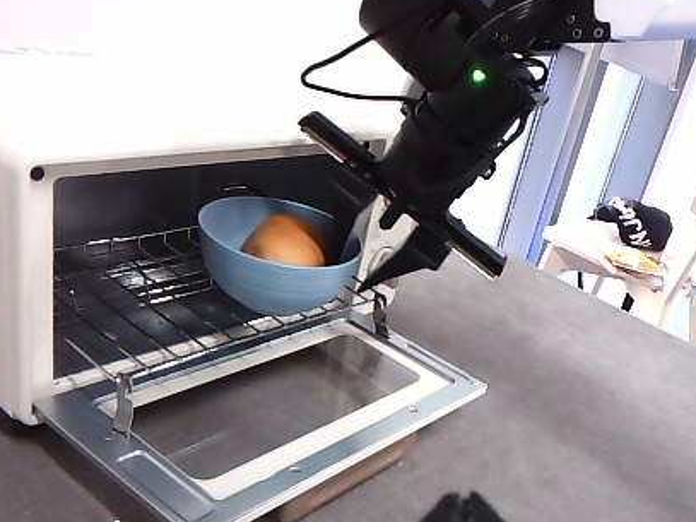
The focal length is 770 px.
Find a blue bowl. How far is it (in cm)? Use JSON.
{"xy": [271, 288], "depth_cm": 61.2}
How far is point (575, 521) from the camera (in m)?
0.591
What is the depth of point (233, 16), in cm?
88.6
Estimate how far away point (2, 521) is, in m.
0.453
